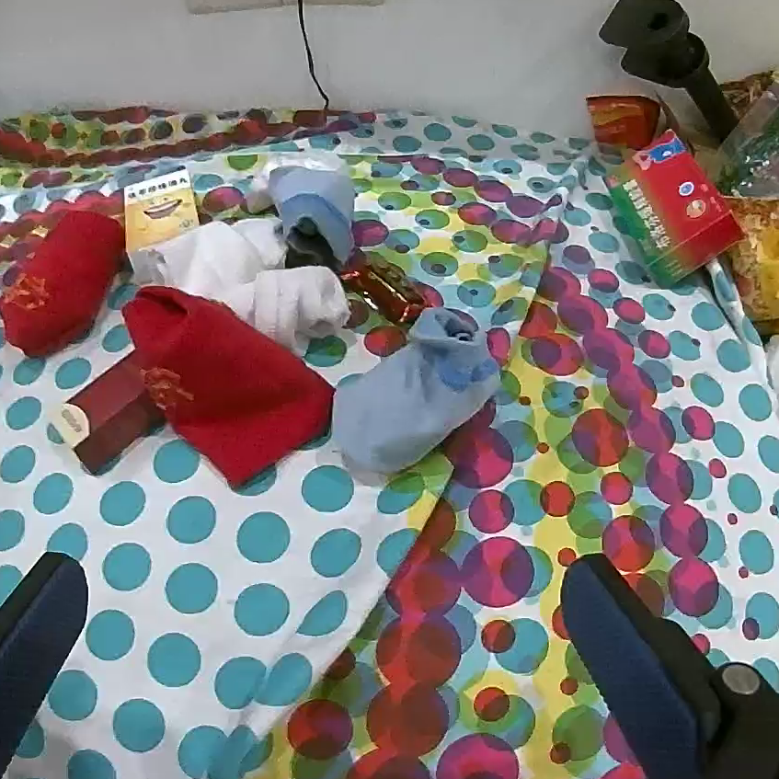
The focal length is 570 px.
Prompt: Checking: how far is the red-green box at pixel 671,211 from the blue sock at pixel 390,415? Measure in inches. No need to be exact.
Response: Around 10 inches

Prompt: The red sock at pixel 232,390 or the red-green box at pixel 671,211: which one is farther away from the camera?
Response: The red-green box

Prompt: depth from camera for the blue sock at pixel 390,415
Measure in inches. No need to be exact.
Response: Around 9 inches

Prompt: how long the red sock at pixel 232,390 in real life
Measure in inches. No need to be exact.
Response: Around 4 inches

